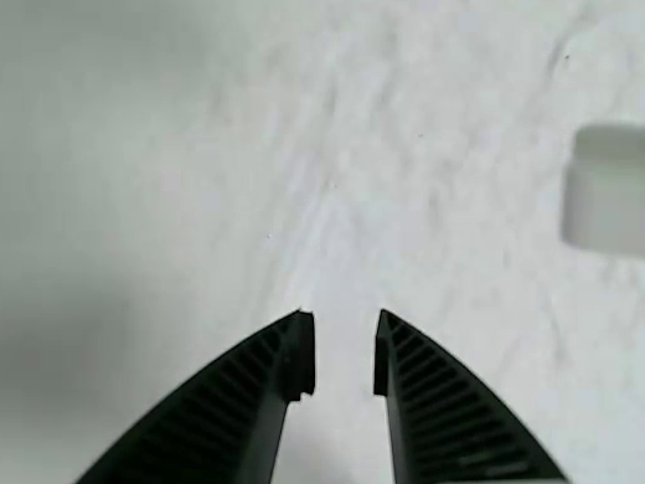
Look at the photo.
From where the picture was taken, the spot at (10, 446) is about 244 mm away.
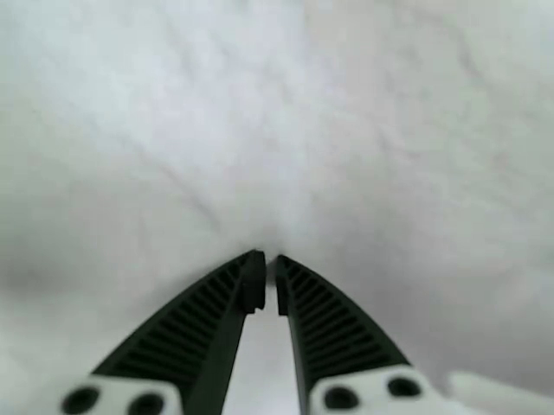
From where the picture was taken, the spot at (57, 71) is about 131 mm away.
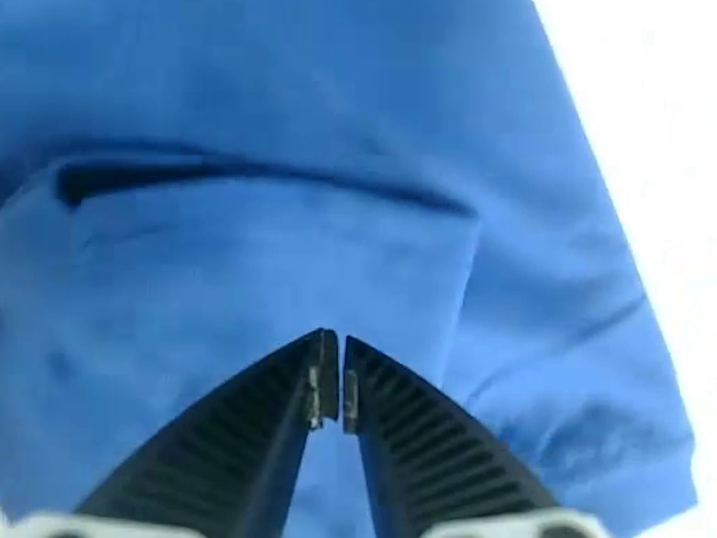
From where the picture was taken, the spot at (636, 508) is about 190 mm away.
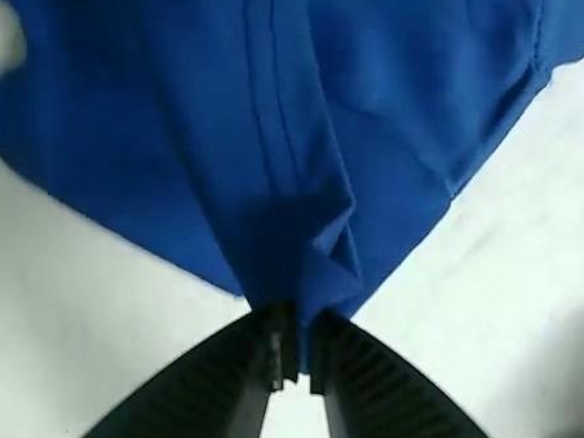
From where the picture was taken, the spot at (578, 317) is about 241 mm away.
